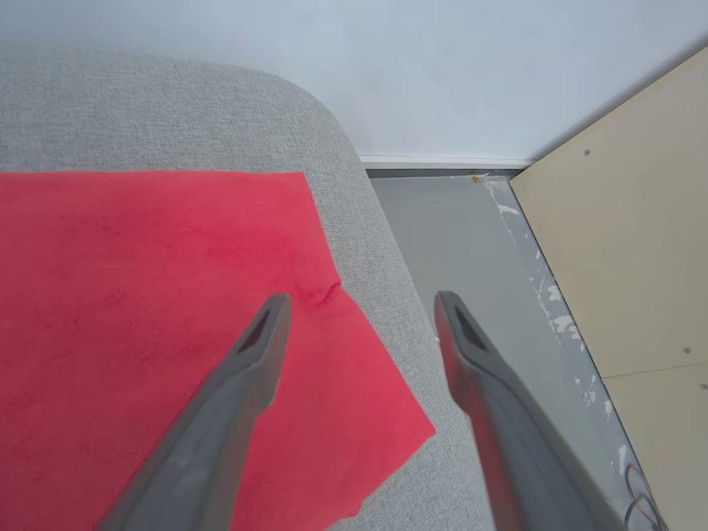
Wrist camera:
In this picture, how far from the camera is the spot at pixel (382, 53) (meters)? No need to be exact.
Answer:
Somewhere near 0.45 meters.
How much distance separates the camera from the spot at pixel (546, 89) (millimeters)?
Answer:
Somewhere near 612 millimeters.
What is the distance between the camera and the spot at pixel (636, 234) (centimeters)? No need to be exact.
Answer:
73 centimeters.
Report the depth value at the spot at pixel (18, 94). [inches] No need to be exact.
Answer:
It's roughly 7 inches from the lens.
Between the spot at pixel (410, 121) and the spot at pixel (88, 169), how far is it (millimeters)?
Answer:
Approximately 487 millimeters.
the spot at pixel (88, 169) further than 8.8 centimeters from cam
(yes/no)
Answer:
yes
